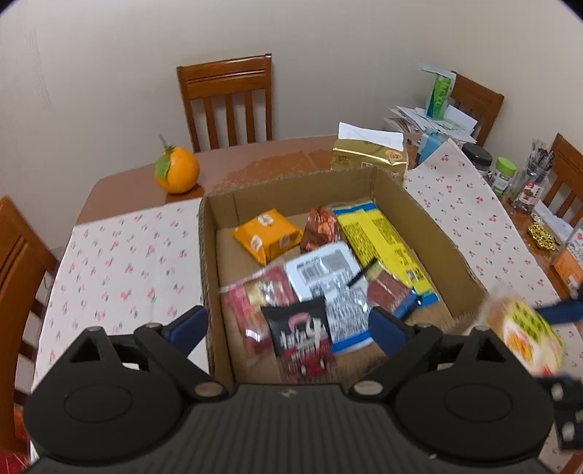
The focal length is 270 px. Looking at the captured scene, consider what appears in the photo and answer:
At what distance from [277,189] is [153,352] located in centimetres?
30.0

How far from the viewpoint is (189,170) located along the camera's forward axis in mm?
424

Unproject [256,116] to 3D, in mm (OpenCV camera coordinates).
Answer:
(-140, -560, 1090)

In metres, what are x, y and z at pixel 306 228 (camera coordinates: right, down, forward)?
(0.022, -0.020, 0.333)

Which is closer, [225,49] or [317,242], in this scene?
[317,242]

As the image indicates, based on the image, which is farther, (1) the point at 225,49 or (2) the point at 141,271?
(1) the point at 225,49

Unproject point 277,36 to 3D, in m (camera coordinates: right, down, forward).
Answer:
(-0.044, -0.872, 0.891)

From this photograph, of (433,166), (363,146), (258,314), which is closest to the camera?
(258,314)

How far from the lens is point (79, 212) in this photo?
1188 mm

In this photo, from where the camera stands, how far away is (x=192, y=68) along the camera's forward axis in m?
0.856

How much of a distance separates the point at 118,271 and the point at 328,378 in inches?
12.42

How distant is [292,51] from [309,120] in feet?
1.170

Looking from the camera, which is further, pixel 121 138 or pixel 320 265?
pixel 121 138

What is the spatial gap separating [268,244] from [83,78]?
1.202 meters

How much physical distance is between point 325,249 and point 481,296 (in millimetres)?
178

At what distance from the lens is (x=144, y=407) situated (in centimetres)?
4.8

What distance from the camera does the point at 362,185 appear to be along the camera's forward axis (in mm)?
385

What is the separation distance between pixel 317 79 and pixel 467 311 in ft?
3.859

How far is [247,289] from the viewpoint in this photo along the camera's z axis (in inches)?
10.37

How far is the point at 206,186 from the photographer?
18.22 inches

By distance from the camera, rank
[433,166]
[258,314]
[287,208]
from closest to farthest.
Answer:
[258,314] → [287,208] → [433,166]

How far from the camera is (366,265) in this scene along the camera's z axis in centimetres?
29.7

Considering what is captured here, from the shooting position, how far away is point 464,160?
424 mm
